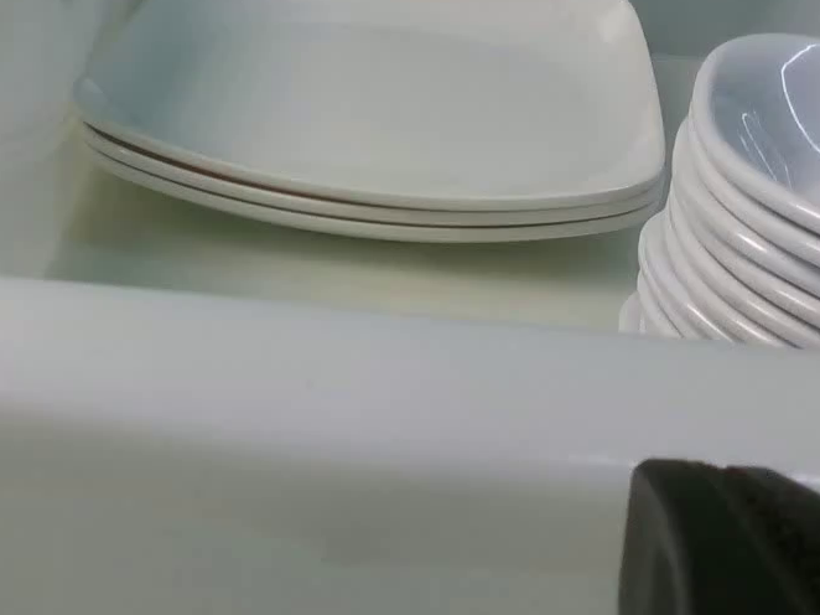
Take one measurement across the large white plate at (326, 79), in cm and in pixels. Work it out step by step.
Actual size ~ 23.8 cm
Opposite edges: (103, 52), (660, 115)
Size in the image = sqrt((660 - 103)**2 + (115 - 52)**2) = 561 px
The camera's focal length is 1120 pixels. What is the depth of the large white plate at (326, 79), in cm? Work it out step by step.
Distance from the camera = focal length * actual size / size in the image = 1120 * 23.8 / 561 = 47.5 cm
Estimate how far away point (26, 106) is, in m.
0.397
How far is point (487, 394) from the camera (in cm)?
14.8
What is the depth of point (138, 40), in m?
0.508
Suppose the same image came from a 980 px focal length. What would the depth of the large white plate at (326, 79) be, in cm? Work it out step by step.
Distance from the camera = focal length * actual size / size in the image = 980 * 23.8 / 561 = 41.6 cm
